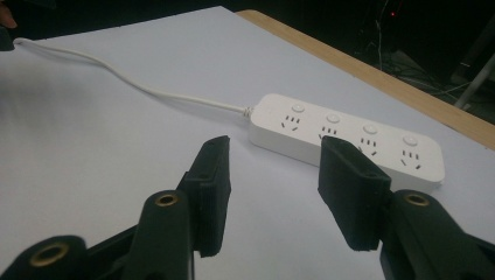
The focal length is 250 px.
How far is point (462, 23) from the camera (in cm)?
135.5
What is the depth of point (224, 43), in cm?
48.5
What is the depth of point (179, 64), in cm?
42.1
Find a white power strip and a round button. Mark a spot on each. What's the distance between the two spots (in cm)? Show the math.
White power strip: at (291, 123), depth ≈ 28.1 cm
Round button: at (298, 107), depth ≈ 29.9 cm
Offset across the image ≈ 2.2 cm
Depth offset = 29.9 − 28.1 = 1.8 cm
Straight-line distance = √(offset across the image² + depth offset²) = √(2.2² + 1.8²) = 2.8 cm
